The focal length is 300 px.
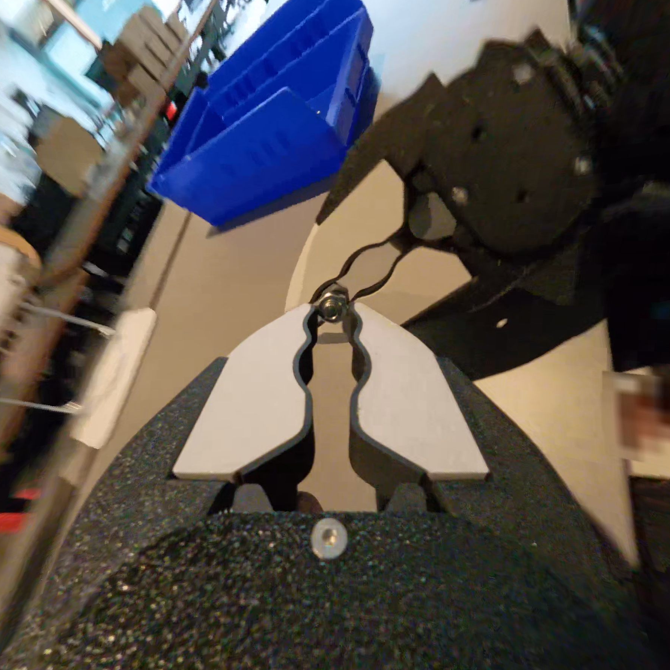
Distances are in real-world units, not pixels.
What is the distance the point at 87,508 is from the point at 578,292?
0.222 metres

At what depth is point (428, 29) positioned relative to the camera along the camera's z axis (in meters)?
0.357

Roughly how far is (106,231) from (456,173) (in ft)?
6.498

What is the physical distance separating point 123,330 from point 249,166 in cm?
40.0

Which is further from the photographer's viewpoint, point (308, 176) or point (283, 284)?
point (308, 176)

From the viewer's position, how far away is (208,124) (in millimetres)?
495

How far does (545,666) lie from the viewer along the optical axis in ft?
0.127

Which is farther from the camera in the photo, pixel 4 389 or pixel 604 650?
pixel 4 389

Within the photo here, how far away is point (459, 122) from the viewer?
116 mm

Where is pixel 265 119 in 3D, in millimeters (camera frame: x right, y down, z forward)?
(-67, -210, 293)

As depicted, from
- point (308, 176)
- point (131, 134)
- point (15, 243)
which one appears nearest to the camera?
point (308, 176)

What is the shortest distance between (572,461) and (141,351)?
53.7 cm

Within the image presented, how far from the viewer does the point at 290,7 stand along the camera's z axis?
37.2cm

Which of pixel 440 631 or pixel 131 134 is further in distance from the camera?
pixel 131 134

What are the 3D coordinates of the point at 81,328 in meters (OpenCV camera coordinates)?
(-1.213, -0.036, 1.438)

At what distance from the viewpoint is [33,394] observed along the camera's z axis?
61.37 inches

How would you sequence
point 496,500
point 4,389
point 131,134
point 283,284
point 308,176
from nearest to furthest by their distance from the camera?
point 496,500 < point 283,284 < point 308,176 < point 4,389 < point 131,134

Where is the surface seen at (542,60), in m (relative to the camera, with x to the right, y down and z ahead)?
(0.072, -0.096, 0.105)

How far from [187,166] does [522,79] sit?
37.5 cm

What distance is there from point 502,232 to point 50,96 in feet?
25.398

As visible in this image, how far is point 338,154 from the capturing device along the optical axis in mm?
327

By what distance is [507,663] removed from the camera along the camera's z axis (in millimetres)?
39

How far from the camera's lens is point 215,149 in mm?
336
